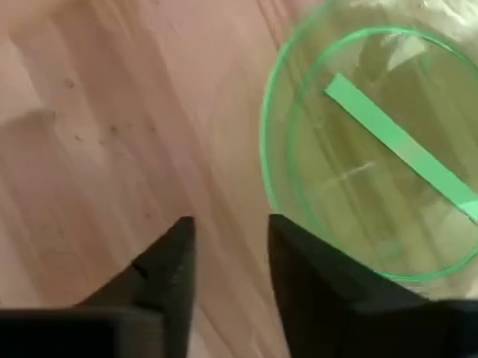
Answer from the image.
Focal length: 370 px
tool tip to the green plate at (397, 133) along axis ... 7.8 centimeters
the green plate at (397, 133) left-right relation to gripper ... Right
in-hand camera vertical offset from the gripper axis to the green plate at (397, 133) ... Up 0.8 centimeters
